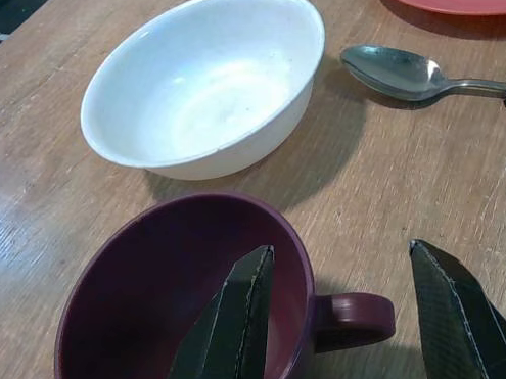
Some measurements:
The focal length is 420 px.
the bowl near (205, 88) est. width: 14.4 centimeters
